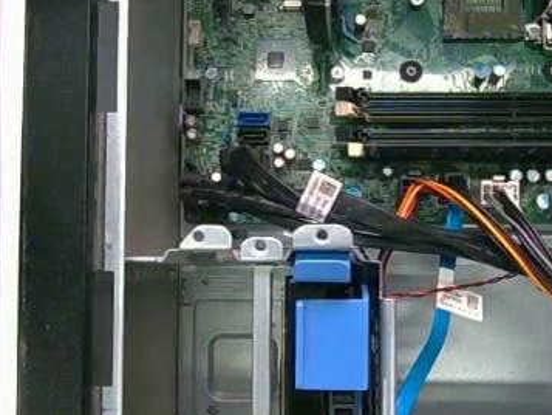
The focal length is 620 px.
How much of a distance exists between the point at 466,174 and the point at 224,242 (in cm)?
16.9

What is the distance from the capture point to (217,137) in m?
0.328

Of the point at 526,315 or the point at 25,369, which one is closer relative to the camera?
the point at 25,369

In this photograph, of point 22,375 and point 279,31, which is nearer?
point 22,375

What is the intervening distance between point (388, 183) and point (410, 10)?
0.093m

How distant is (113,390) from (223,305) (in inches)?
6.36

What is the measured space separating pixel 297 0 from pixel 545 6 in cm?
13.0

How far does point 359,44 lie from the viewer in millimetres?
327

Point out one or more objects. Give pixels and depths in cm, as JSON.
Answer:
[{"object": "grey drive cage", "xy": [221, 375], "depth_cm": 32.8}, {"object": "disk", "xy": [331, 342], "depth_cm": 17.5}]

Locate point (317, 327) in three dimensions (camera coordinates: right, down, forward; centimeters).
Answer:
(1.2, 3.5, 17.6)

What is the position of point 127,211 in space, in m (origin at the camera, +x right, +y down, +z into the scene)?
(-0.043, 0.001, 0.181)

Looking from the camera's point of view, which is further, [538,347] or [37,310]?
[538,347]

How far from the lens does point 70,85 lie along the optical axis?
17.3cm

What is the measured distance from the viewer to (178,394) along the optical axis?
32.8cm

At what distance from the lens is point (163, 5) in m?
0.295

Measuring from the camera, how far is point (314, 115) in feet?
1.063

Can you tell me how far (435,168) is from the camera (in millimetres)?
310

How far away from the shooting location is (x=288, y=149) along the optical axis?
32.0 centimetres
